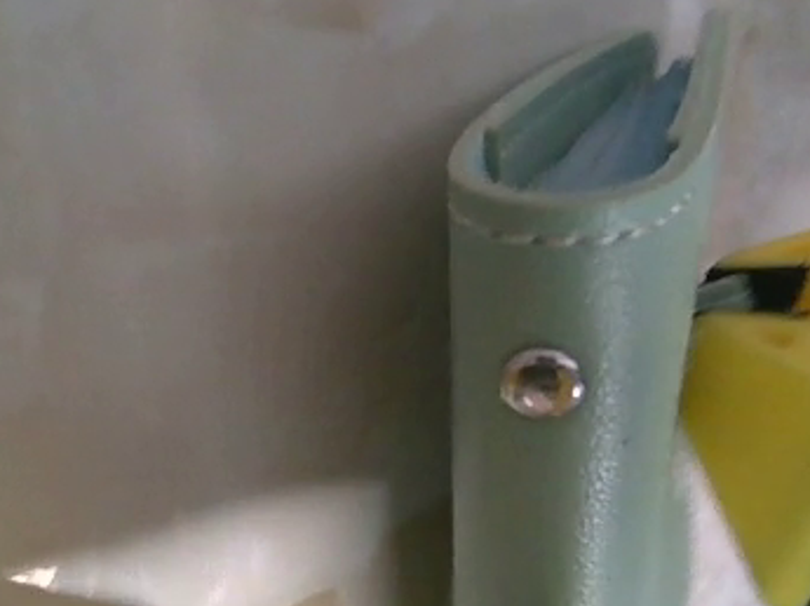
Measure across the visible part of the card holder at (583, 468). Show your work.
Physical size: about 2.2 cm
Edges: (451, 451), (674, 469)
Apparent size = sqrt((674 - 451)^2 + (469 - 451)^2) = 224 px
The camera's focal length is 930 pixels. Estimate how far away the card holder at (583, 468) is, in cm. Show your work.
Distance from the camera = focal length * physical size / apparent size = 930 * 2.2 / 224 = 9.1 cm
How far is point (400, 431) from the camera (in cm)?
11.5
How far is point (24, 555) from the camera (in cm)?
7.8
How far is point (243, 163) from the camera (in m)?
0.083
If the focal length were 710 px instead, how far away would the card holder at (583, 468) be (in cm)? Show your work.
Distance from the camera = focal length * physical size / apparent size = 710 * 2.2 / 224 = 7.0 cm
